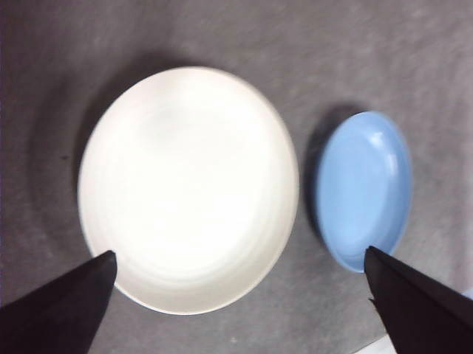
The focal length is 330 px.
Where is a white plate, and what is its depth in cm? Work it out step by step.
Position in the image: (188, 188)
Edge pixels: (188, 67), (188, 314)
Span in pixels = 314 - 67 = 247 px
Actual span ≈ 20.1 cm
Depth = focal length × actual span / span in pixels = 330 × 20.1 / 247 = 26.9 cm
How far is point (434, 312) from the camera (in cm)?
8.3
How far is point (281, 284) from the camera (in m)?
0.371
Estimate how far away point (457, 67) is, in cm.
63.0
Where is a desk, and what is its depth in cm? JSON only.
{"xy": [384, 51], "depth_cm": 47.9}
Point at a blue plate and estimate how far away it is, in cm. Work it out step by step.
Position in the image: (363, 188)
Edge pixels: (358, 113), (358, 272)
Span in pixels = 272 - 113 = 159 px
Actual span ≈ 19.4 cm
Depth = focal length × actual span / span in pixels = 330 × 19.4 / 159 = 40.3 cm
